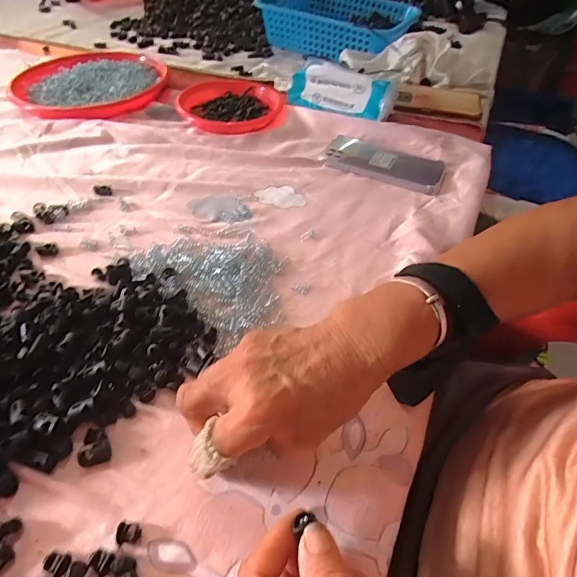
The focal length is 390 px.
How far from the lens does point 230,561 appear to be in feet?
0.76

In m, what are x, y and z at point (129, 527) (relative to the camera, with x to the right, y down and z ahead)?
(-0.097, 0.146, 0.238)

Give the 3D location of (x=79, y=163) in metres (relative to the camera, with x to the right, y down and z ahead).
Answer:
(-0.283, -0.169, 0.528)

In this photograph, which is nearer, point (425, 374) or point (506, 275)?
point (506, 275)

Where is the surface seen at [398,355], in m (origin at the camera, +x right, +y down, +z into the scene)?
(0.068, 0.042, 0.242)

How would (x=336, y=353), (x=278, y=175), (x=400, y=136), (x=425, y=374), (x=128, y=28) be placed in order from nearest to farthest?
(x=336, y=353) < (x=425, y=374) < (x=278, y=175) < (x=400, y=136) < (x=128, y=28)

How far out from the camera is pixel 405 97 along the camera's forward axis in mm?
689

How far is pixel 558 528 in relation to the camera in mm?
202

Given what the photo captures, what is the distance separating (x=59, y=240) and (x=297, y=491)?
1.162ft

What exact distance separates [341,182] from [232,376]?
14.14 inches

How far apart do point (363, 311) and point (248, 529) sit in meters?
0.15

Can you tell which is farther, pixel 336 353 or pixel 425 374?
pixel 425 374

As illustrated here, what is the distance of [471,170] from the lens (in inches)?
21.09

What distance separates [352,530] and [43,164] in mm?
566

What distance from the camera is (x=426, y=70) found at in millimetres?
735

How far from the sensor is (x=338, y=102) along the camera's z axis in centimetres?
62.1

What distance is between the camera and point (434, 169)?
532mm

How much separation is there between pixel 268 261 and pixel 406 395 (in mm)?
183

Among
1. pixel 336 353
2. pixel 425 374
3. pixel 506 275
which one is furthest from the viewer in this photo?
pixel 425 374

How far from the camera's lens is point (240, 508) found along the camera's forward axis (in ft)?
0.82

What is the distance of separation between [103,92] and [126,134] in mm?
153

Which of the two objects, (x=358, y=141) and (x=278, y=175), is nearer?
(x=278, y=175)

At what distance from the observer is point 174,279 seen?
370 millimetres
